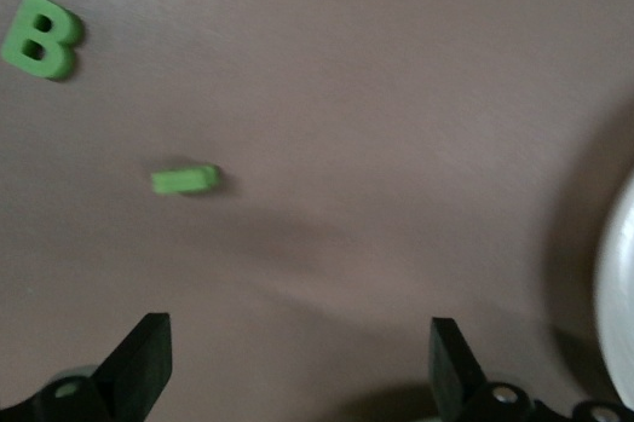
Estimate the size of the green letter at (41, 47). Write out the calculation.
Actual size ≈ 3.1 cm
Opposite edges: (30, 73), (59, 7)
Size in pixels = sqrt((59 - 30)^2 + (73 - 7)^2) = 72 px
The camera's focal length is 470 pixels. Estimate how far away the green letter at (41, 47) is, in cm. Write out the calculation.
Depth = focal length * actual size / size in pixels = 470 * 3.1 / 72 = 20.2 cm
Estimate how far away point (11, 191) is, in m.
0.213
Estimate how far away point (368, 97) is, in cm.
21.4
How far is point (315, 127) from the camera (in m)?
0.215
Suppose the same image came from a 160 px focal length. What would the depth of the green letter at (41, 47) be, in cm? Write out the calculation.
Depth = focal length * actual size / size in pixels = 160 * 3.1 / 72 = 6.9 cm
